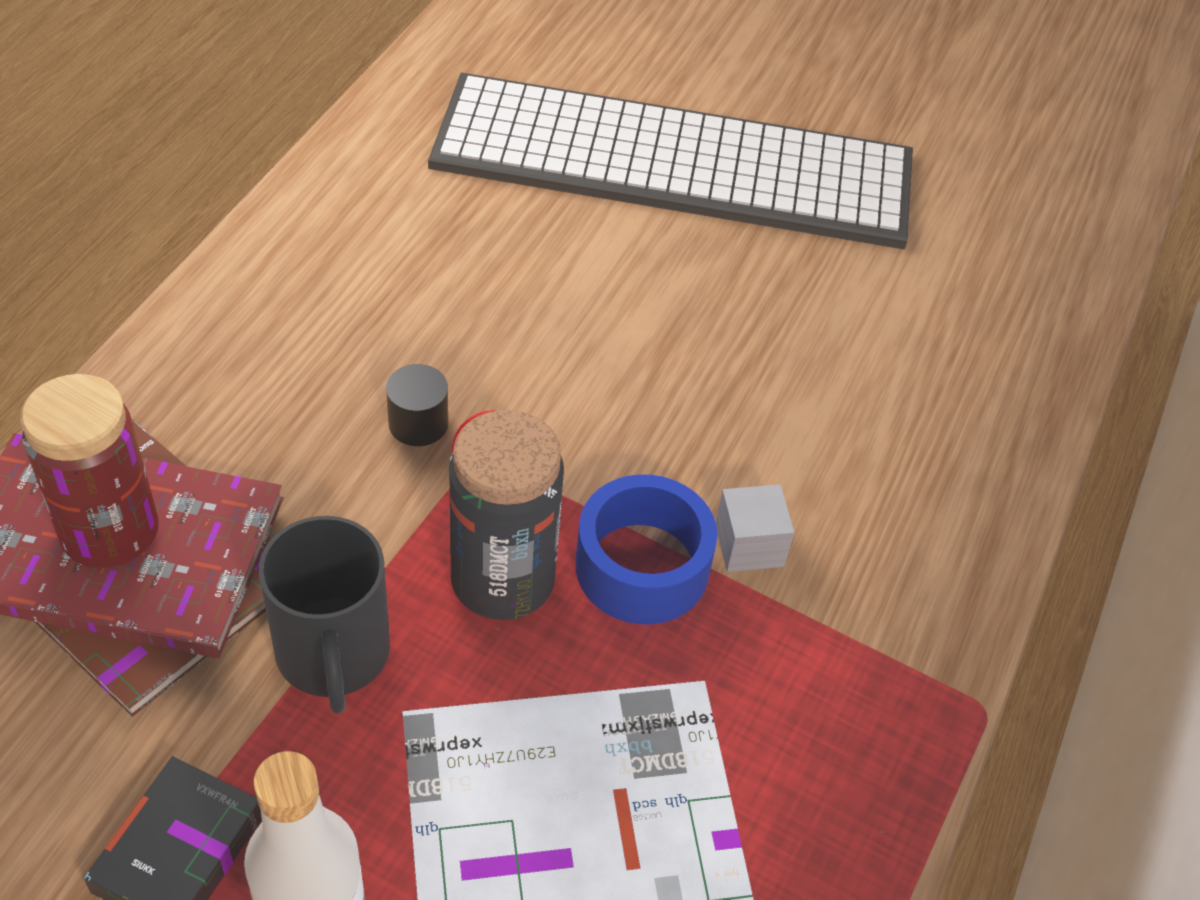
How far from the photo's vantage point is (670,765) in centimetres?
100.5

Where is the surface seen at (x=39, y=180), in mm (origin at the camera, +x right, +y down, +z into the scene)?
(-837, -402, 2238)

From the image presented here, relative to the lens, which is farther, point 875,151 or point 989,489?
point 875,151

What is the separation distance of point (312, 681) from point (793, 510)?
0.39 metres

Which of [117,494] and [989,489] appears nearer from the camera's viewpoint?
[117,494]

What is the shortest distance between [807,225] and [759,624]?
1.368 ft

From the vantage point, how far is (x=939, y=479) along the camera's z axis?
3.858ft

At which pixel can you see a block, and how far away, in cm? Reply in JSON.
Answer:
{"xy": [754, 528], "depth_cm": 107.9}

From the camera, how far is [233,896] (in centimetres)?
92.9

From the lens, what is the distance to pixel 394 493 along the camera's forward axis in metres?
1.13

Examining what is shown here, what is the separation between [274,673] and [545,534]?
0.21m

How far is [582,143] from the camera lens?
53.94 inches

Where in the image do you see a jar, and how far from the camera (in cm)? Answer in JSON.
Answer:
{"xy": [504, 513], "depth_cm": 96.1}

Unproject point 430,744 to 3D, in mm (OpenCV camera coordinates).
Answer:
(-113, 197, 1003)

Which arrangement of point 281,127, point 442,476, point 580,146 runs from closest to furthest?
point 442,476, point 580,146, point 281,127

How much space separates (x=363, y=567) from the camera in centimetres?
102.1

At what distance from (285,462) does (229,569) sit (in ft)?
0.40

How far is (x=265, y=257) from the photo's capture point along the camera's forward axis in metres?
1.27

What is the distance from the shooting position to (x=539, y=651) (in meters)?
1.05
